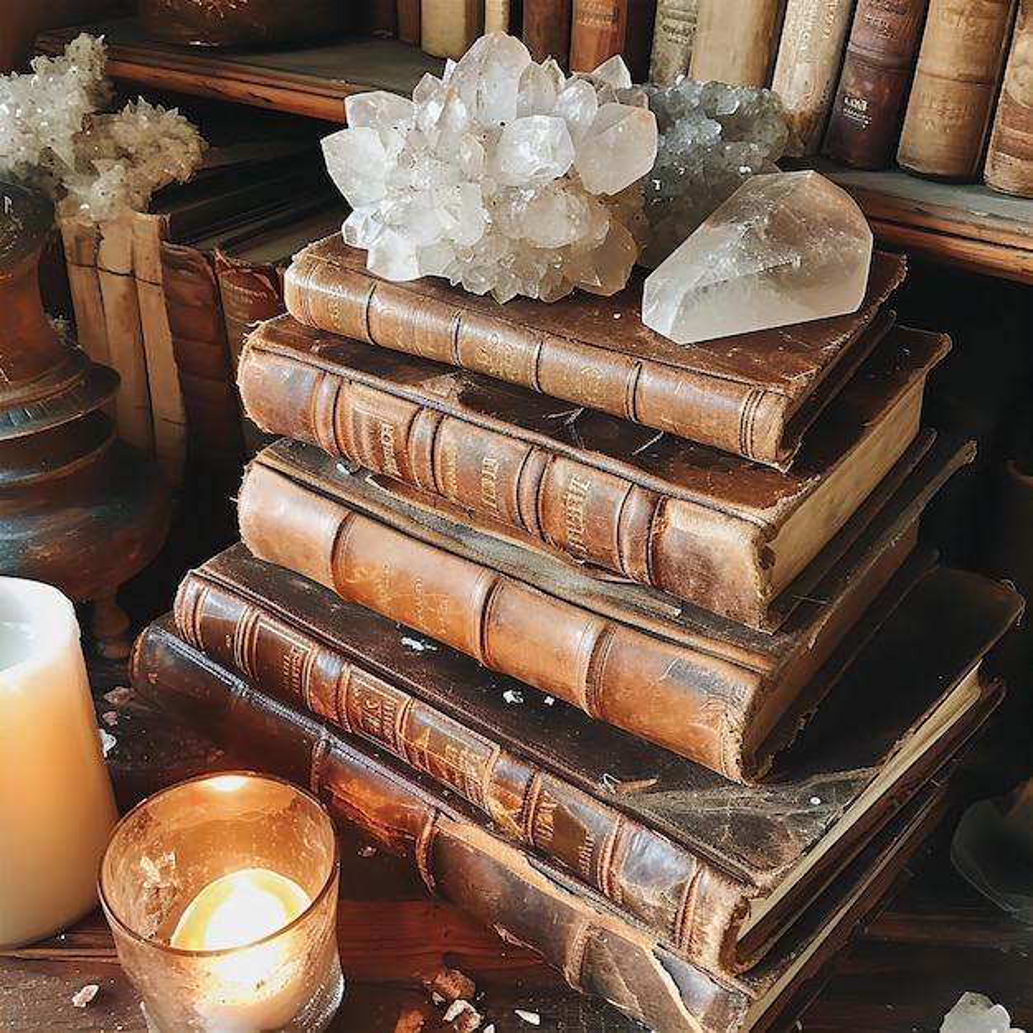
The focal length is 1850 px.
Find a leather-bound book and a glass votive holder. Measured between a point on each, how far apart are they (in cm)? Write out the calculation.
Leather-bound book: at (611, 769), depth ≈ 54.0 cm
Glass votive holder: at (228, 905), depth ≈ 56.3 cm
Difference across the image ≈ 12.4 cm
Depth difference = 56.3 - 54.0 = 2.3 cm
Total distance = sqrt(difference across the image^2 + depth difference^2) = sqrt(12.4^2 + 2.3^2) = 12.6 cm
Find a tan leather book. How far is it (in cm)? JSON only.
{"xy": [520, 870], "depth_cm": 55.6}
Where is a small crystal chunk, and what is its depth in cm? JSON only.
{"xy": [763, 261], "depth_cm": 51.5}
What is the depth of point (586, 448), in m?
0.525
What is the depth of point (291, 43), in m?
0.688
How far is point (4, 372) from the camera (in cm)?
63.6
